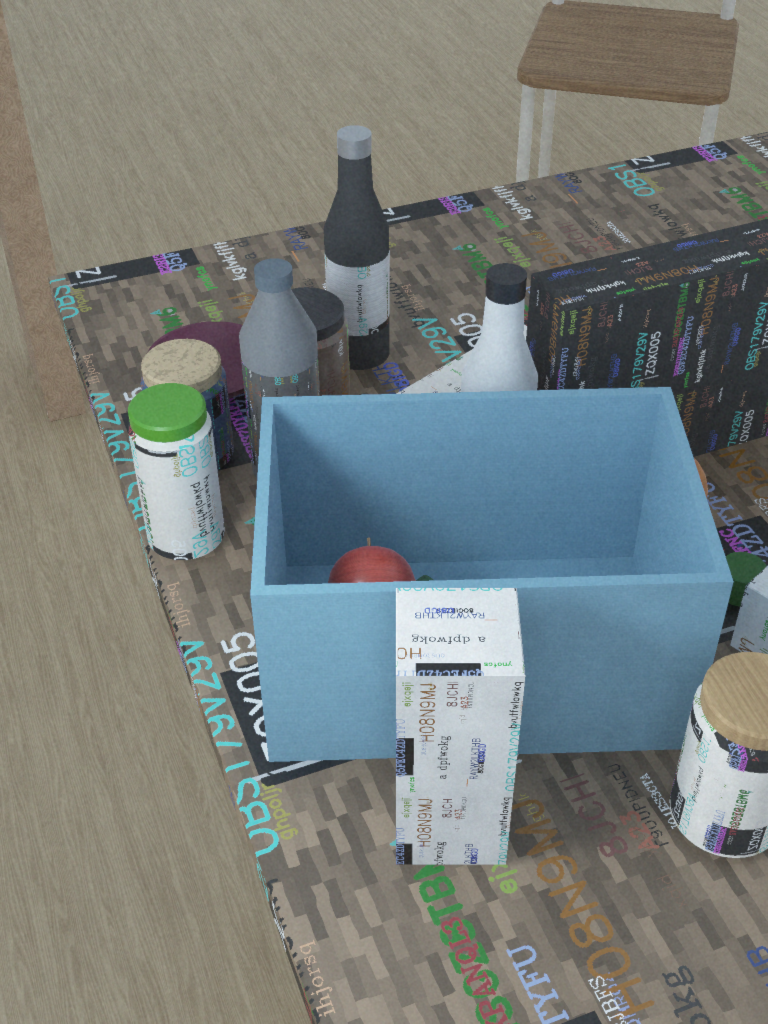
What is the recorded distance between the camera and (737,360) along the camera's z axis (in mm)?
1094

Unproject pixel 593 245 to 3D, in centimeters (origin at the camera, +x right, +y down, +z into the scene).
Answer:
(23.0, -29.3, 142.0)

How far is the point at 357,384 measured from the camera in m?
1.237

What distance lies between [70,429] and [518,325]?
68.91 inches

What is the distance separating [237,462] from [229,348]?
0.536 ft

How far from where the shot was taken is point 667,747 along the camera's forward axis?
0.917 m

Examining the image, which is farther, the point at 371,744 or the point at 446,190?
the point at 446,190

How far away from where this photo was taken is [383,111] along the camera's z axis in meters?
3.587

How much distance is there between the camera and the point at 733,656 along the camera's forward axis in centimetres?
81.2

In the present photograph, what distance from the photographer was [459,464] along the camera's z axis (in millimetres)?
985

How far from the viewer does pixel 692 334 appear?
3.454ft

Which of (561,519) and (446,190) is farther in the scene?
(446,190)

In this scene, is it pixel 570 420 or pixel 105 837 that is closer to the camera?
pixel 570 420

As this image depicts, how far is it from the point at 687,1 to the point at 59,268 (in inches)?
91.92

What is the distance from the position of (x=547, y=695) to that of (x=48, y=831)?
1.220 metres

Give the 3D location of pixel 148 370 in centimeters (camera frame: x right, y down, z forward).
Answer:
(-19.7, -11.8, 108.0)

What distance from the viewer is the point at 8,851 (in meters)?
1.857

